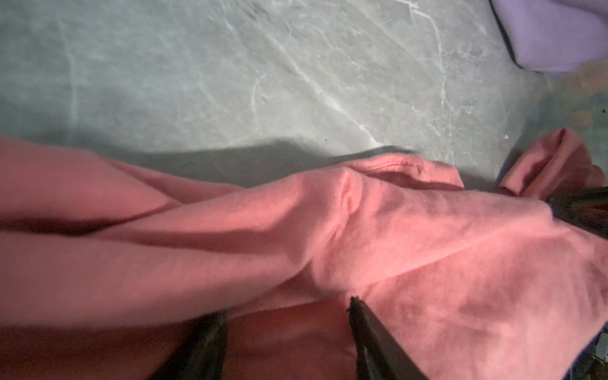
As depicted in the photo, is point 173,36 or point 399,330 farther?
point 399,330

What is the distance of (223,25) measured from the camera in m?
0.100

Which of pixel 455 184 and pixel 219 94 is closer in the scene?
pixel 219 94

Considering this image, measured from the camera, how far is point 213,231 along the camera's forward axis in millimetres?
79

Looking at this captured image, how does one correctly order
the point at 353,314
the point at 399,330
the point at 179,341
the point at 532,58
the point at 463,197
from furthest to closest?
the point at 532,58, the point at 463,197, the point at 399,330, the point at 353,314, the point at 179,341

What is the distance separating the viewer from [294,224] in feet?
0.296

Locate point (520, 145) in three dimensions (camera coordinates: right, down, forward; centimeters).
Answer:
(21.8, -4.2, 20.2)

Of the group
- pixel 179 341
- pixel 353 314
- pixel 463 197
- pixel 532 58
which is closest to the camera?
pixel 179 341

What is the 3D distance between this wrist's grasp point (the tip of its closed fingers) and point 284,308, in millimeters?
3

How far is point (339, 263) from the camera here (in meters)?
0.099

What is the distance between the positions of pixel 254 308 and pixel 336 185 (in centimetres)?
6.1

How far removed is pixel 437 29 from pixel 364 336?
196 millimetres

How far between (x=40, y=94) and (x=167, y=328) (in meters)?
0.091

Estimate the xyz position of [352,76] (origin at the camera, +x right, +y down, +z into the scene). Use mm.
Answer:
(36, -65, 128)

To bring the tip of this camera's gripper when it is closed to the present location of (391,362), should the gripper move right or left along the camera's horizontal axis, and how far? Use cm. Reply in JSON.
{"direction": "right", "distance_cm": 3.0}

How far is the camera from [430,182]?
143mm

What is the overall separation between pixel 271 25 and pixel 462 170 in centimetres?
17.1

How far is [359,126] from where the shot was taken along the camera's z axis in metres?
0.130

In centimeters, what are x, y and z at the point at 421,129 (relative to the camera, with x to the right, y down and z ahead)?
(9.2, -4.1, 15.1)

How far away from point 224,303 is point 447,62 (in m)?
0.211

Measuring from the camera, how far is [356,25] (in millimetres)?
129

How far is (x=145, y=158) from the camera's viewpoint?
0.089 metres

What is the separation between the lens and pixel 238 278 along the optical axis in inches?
3.01

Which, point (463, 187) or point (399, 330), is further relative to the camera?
point (463, 187)

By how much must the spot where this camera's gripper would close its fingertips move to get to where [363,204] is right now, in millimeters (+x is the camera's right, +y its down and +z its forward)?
(36, -45, 13)

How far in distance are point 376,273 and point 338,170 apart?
52mm

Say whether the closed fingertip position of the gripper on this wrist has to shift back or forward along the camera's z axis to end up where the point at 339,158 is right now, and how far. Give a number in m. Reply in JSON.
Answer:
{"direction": "forward", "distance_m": 0.031}
